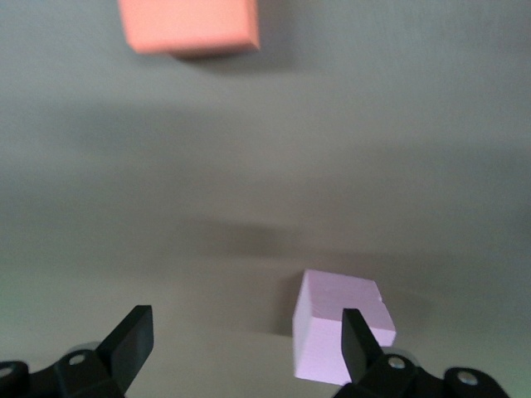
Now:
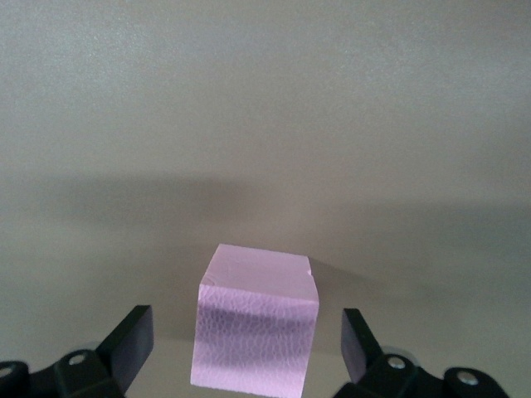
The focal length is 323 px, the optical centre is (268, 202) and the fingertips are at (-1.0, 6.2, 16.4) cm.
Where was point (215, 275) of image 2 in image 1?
[318, 307]
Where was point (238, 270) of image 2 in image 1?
[331, 301]
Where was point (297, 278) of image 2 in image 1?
[374, 306]
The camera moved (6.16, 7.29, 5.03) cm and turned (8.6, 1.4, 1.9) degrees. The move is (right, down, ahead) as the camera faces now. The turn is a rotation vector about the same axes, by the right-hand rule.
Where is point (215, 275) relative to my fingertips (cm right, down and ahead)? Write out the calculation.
Same point in image 1: (318, 307)
Lens distortion: small
Corrected for the turn = (318, 307) rotated by (-8.6, -1.4, -1.9) degrees = (317, 362)
Parallax in x = 317 - 215 = 102 px
Pixels from centre = 317 - 268 = 49 px
Depth = (focal length * move right - pixels from centre * move ahead) / parallax = (323 * 6.16 - 49 * 5.03) / 102 = (1989.68 - 246.47) / 102 = 1743.21 / 102 = 17.1 cm
Right of the camera = (x - centre x) * depth / focal length = (215 - 268) * 17.1 / 323 = -2.8 cm
Down from the camera = (y - centre y) * depth / focal length = (275 - 202) * 17.1 / 323 = 3.9 cm
Offset = (right, down, depth) - fingertips = (-2.8, 3.9, 17.1) - (-1.0, 6.2, 16.4) = (-1.8, -2.3, 0.7) cm
If I closed now, would that point be between the fingertips? no
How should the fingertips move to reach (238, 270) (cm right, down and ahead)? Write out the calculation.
Same point in image 1: (331, 301)
Lens distortion: small
Corrected for the turn = (331, 301) rotated by (-8.6, -1.4, -1.9) degrees = (331, 354)
Parallax in x = 331 - 238 = 93 px
Pixels from centre = 331 - 268 = 63 px
Depth = (focal length * move right - pixels from centre * move ahead) / parallax = (323 * 6.16 - 63 * 5.03) / 93 = (1989.68 - 316.89) / 93 = 1672.79 / 93 = 18.0 cm
Right of the camera = (x - centre x) * depth / focal length = (238 - 268) * 18.0 / 323 = -1.7 cm
Down from the camera = (y - centre y) * depth / focal length = (270 - 202) * 18.0 / 323 = 3.8 cm
Offset = (right, down, depth) - fingertips = (-1.7, 3.8, 18.0) - (-1.0, 6.2, 16.4) = (-0.7, -2.4, 1.6) cm
If I closed now, would that point be between the fingertips? no
